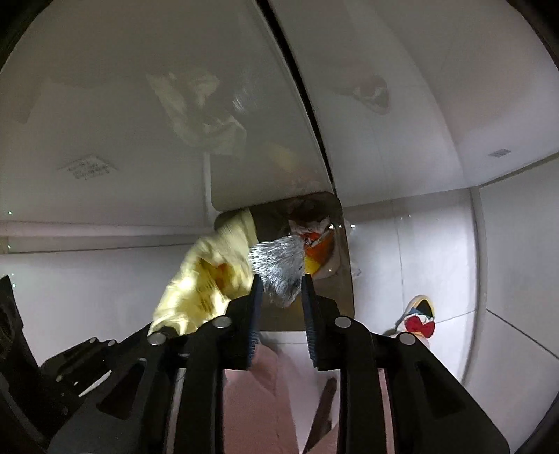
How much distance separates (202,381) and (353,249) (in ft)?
1.973

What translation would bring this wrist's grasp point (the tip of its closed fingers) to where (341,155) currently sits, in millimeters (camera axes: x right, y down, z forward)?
(49, -96, 31)

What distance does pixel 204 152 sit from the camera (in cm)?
11.8

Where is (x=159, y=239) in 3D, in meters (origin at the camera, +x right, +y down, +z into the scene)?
(-0.309, 0.025, 0.497)

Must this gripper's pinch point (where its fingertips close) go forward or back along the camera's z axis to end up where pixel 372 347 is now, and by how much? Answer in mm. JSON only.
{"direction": "back", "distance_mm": 68}

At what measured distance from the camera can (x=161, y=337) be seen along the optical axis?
6.4cm

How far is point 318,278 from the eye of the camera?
28.8 centimetres

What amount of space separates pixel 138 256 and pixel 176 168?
406mm

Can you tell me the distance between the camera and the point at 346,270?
27.2 centimetres

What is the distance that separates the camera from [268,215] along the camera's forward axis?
30.6 centimetres

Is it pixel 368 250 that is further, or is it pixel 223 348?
pixel 368 250

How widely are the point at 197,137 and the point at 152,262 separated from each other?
1.563 ft

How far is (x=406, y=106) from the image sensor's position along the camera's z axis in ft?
0.281

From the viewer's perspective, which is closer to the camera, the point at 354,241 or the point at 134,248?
the point at 134,248

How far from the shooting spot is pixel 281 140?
0.399 feet

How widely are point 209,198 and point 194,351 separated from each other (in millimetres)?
199

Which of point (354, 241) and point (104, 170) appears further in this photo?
point (354, 241)

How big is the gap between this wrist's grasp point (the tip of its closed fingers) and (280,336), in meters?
0.628

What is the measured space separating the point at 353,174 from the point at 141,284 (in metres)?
0.492

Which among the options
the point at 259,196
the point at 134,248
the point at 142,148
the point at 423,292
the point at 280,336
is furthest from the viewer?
the point at 280,336

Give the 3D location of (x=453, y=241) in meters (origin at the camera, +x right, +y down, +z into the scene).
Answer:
(0.535, 0.035, 0.498)

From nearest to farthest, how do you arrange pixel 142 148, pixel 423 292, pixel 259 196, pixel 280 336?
pixel 142 148 < pixel 259 196 < pixel 423 292 < pixel 280 336

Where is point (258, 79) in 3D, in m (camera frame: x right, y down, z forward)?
(-0.007, -0.054, 0.064)

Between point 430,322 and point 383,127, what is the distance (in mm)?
634

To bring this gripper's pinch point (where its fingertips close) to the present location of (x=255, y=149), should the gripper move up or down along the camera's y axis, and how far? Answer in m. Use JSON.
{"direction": "up", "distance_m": 0.087}

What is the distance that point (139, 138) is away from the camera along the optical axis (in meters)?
0.081

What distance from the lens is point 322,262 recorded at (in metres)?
0.285
